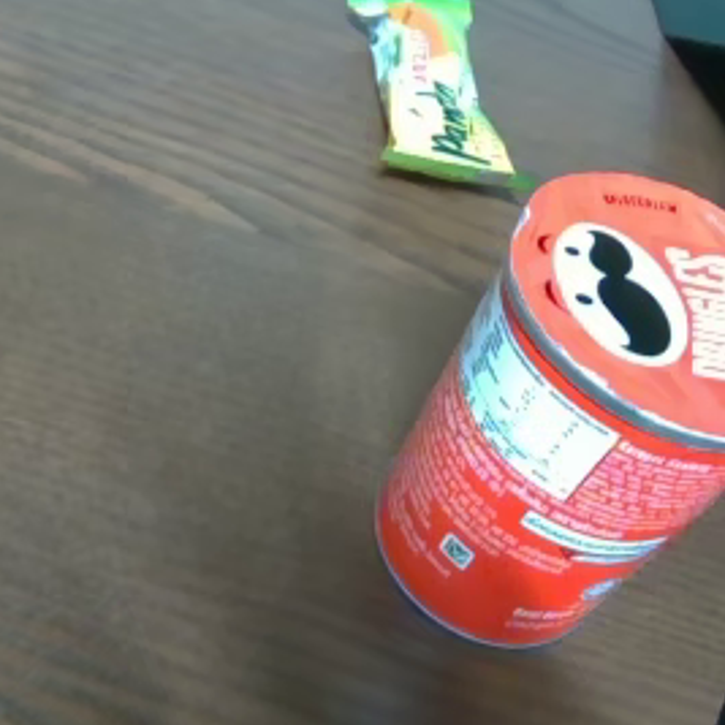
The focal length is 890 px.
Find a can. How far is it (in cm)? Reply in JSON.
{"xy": [609, 408], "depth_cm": 16.0}
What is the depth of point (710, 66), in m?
0.455
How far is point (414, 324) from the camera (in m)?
0.295
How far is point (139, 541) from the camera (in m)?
0.227
